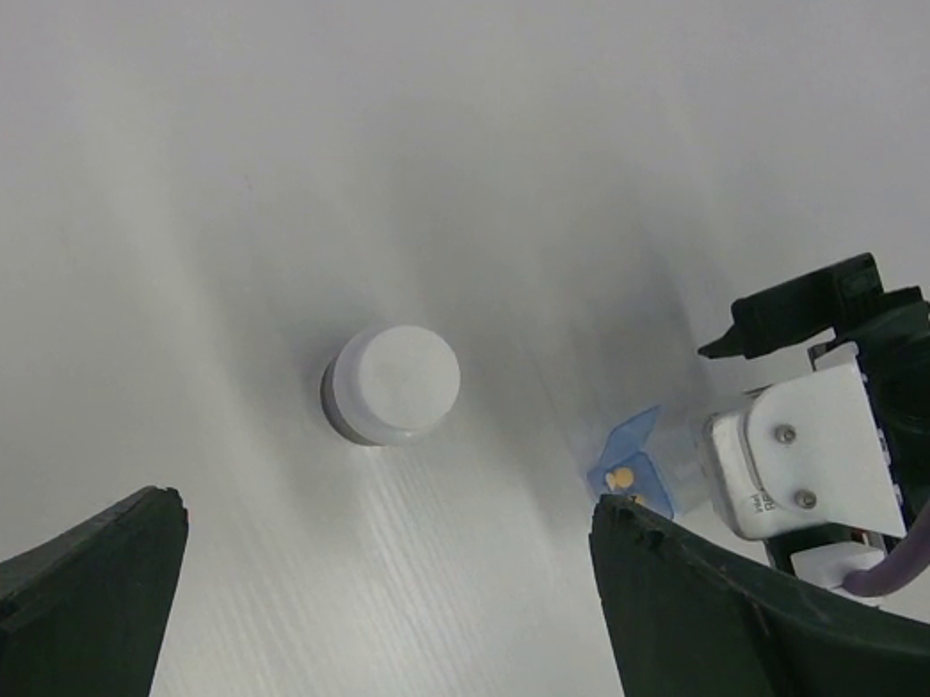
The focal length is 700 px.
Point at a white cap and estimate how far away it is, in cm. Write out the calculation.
Location: (390, 384)
Edges: (390, 326), (390, 445)
Apparent span = 445 - 326 = 119 px
Real span ~ 4.5 cm
Distance = focal length * real span / apparent span = 700 * 4.5 / 119 = 26.5 cm
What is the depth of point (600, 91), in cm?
37.2
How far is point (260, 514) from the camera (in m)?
0.326
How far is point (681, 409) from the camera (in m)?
0.374
